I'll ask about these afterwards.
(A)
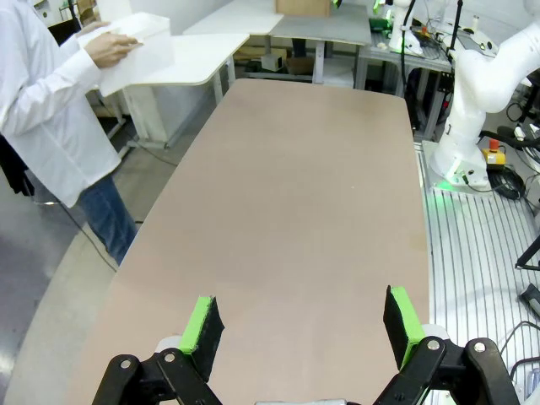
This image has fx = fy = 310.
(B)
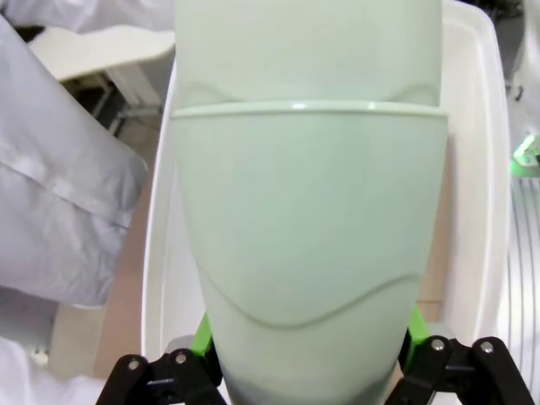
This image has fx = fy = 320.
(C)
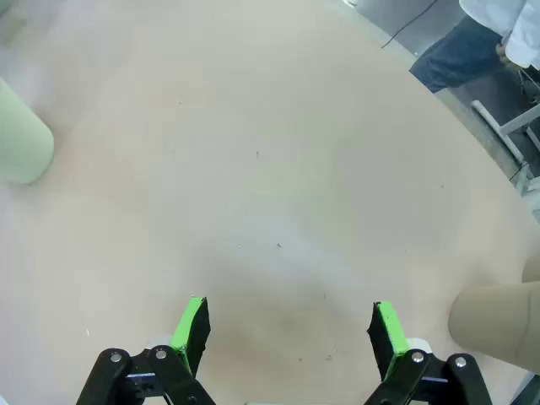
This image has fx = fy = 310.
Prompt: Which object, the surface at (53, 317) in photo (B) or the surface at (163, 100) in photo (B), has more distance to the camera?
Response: the surface at (163, 100) in photo (B)

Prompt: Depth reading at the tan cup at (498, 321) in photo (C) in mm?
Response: approximately 196 millimetres

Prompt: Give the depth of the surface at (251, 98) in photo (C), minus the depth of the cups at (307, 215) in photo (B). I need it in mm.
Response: 209 millimetres

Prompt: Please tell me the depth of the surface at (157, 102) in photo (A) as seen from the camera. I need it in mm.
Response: approximately 2051 millimetres

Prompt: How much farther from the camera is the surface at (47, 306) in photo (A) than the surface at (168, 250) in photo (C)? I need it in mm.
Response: 1150 millimetres

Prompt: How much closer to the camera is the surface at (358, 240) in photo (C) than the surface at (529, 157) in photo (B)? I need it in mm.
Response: 297 millimetres

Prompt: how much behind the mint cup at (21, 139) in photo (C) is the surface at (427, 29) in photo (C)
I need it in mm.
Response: approximately 1280 millimetres

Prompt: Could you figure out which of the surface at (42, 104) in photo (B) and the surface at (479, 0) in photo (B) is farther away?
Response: the surface at (479, 0) in photo (B)

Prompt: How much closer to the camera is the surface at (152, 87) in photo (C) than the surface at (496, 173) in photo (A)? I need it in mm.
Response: 613 millimetres

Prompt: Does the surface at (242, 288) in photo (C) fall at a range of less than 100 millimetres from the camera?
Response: no

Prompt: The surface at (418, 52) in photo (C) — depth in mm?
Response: approximately 1412 millimetres

